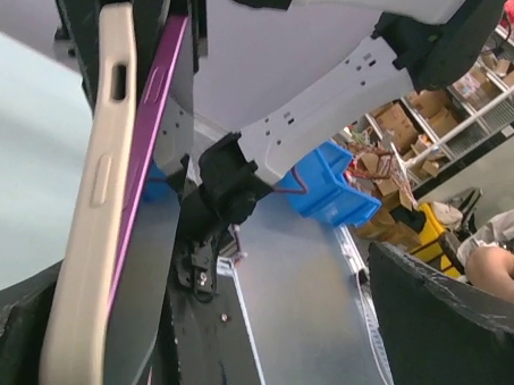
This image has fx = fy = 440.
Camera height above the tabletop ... 341 mm.
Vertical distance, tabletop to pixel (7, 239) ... 0 mm.
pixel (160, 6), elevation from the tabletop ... 289 mm.
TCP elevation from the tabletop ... 266 mm.
